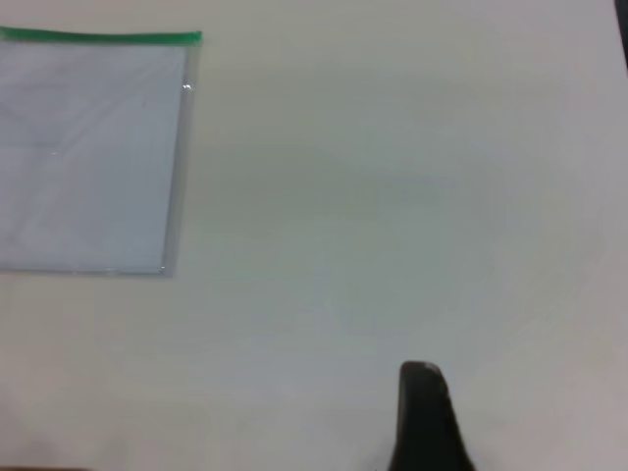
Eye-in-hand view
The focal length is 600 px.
Q1. What distance is the point at (449,328) from the camera at? Reply in plain English.
A1. The z-distance from the camera to the point at (449,328) is 47.6 centimetres.

Q2. How much distance separates the camera from the point at (213,292)? Reply in plain English.
A2. The point at (213,292) appears at a camera distance of 48.7 centimetres.

Q3. checking depth order, the point at (463,378) or the point at (458,26) nearer the camera? Reply in plain English.
A3. When the point at (463,378) and the point at (458,26) are compared by distance to the camera, the closer is the point at (463,378).

Q4. Find the distance between the point at (195,187) and the camera. Reply in plain English.
A4. The camera is separated from the point at (195,187) by 51.9 centimetres.

Q5. Please identify which of the point at (380,114) and the point at (248,354) is nearest the camera. Reply in plain English.
A5. Checking the point at (380,114) against the point at (248,354), the one with less depth is the point at (248,354).

Q6. need distance the point at (449,328) to the point at (380,114)
Reply in plain English.
A6. The 3D distance between the point at (449,328) and the point at (380,114) comes to 20.2 centimetres.

